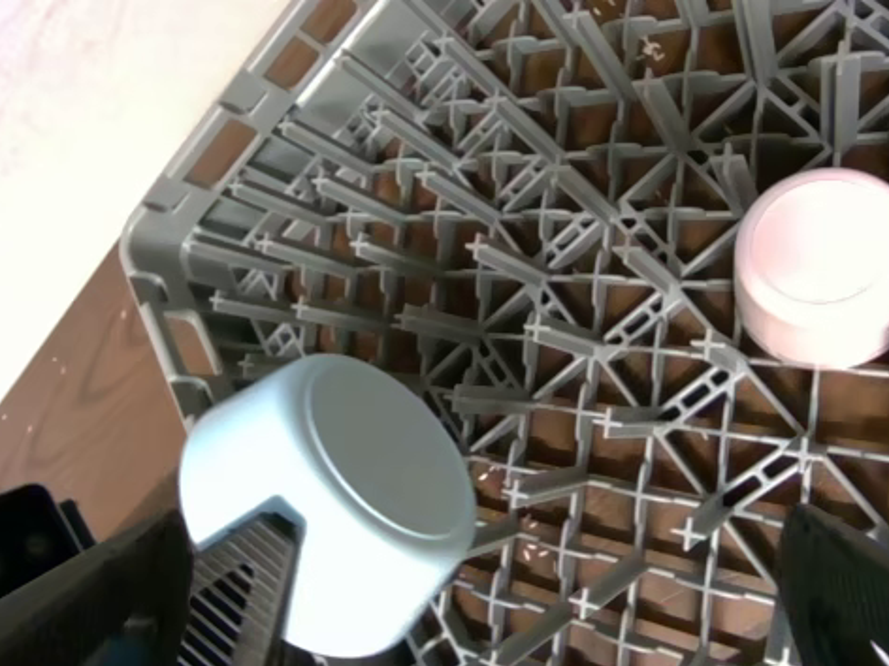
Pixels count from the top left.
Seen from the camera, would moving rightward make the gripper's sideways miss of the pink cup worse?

no

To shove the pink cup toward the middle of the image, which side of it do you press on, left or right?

right

